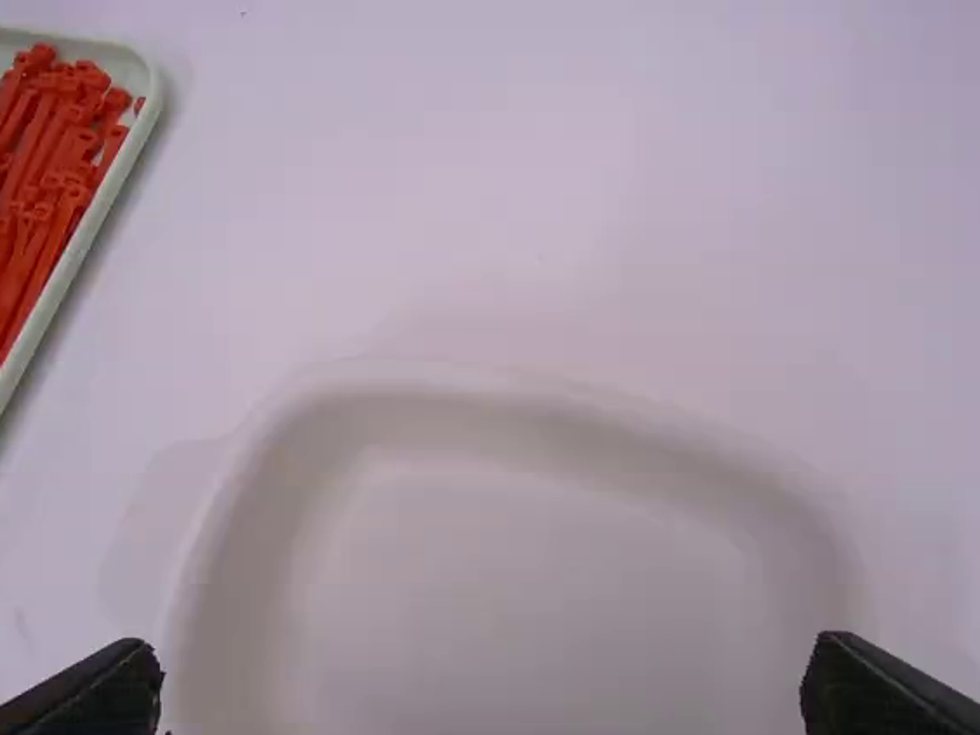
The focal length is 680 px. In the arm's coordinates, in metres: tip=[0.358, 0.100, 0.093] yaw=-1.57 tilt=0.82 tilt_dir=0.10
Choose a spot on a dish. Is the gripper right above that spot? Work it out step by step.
Dish: at (515, 593)
Where the gripper would land: (530, 680)
Error right in the image: about -0.004 m
Error up in the image: about 0.027 m
Image right, in the arm's axes = (cos(yaw), sin(yaw)) = (cos(-1.57), sin(-1.57)) = (0.001, -1.000)
Image up, in the arm's axes = (-sin(yaw), cos(yaw)) = (1.000, 0.001)
Move = error right * image right + error up * image up = -0.004 * (0.001, -1.000) + 0.027 * (1.000, 0.001) = (0.027, 0.004) m
Goal = tip + move = (0.358, 0.100) + (0.027, 0.004) = (0.385, 0.104) m
Length of the move = sqrt(0.027^2 + 0.004^2) = 0.027 m
Lined up (within 0.02 m)? 0.027 >= 0.02, so no
